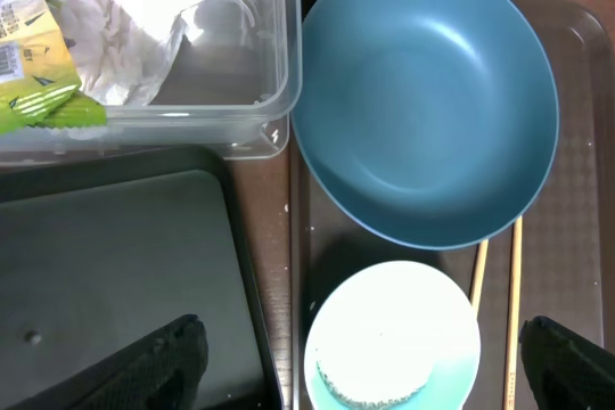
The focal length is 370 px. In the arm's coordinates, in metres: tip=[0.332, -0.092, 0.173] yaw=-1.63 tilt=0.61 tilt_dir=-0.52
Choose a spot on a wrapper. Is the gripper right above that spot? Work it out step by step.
Wrapper: at (35, 84)
Where the gripper would land: (287, 271)
Error right in the image ≈ -0.105 m
Error up in the image ≈ 0.080 m
Image right, in the arm's axes = (cos(yaw), sin(yaw)) = (cos(-1.63), sin(-1.63)) = (-0.059, -0.998)
Image up, in the arm's axes = (-sin(yaw), cos(yaw)) = (0.998, -0.059)
Move = error right × image right + error up × image up = -0.105 × (-0.059, -0.998) + 0.080 × (0.998, -0.059) = (0.086, 0.100) m
Goal = tip + move = (0.332, -0.092) + (0.086, 0.100) = (0.418, 0.008) m
Distance to move = √(0.086² + 0.100²) = 0.132 m
Lined up (within 0.02 m)? 0.132 ≥ 0.02, so no
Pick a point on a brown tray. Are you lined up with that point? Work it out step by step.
Brown tray: at (577, 172)
Where the gripper would land: (287, 271)
Error right in the image ≈ 0.262 m
Error up in the image ≈ 0.088 m
Image right, in the arm's axes = (cos(yaw), sin(yaw)) = (cos(-1.63), sin(-1.63)) = (-0.059, -0.998)
Image up, in the arm's axes = (-sin(yaw), cos(yaw)) = (0.998, -0.059)
Move = error right × image right + error up × image up = 0.262 × (-0.059, -0.998) + 0.088 × (0.998, -0.059) = (0.072, -0.267) m
Goal = tip + move = (0.332, -0.092) + (0.072, -0.267) = (0.404, -0.359) m
Distance to move = √(0.072² + (-0.267)²) = 0.277 m
Lined up (within 0.02 m)? 0.277 ≥ 0.02, so no
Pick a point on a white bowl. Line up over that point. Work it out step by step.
White bowl: at (390, 318)
Where the gripper would land: (287, 271)
Error right in the image ≈ 0.074 m
Error up in the image ≈ -0.034 m
Image right, in the arm's axes = (cos(yaw), sin(yaw)) = (cos(-1.63), sin(-1.63)) = (-0.059, -0.998)
Image up, in the arm's axes = (-sin(yaw), cos(yaw)) = (0.998, -0.059)
Move = error right × image right + error up × image up = 0.074 × (-0.059, -0.998) + (-0.034) × (0.998, -0.059) = (-0.038, -0.072) m
Goal = tip + move = (0.332, -0.092) + (-0.038, -0.072) = (0.294, -0.164) m
Distance to move = √((-0.038)² + (-0.072)²) = 0.081 m
Lined up before the move (within 0.02 m)? 0.081 ≥ 0.02, so no
